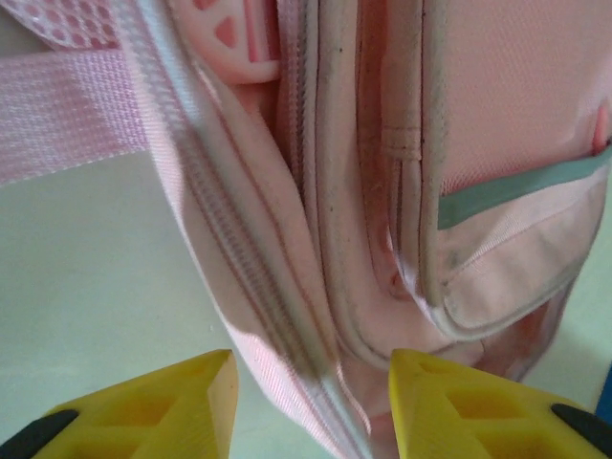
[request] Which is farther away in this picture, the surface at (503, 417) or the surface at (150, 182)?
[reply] surface at (150, 182)
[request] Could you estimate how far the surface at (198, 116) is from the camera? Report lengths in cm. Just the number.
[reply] 6.9
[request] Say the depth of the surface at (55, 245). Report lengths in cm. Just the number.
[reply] 10.1
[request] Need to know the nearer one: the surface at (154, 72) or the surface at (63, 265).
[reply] surface at (154, 72)
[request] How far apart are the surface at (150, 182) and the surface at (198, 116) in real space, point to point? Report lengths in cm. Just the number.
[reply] 5.4
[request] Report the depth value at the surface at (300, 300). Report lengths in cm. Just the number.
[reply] 8.5
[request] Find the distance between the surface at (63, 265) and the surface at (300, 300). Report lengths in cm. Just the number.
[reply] 6.9
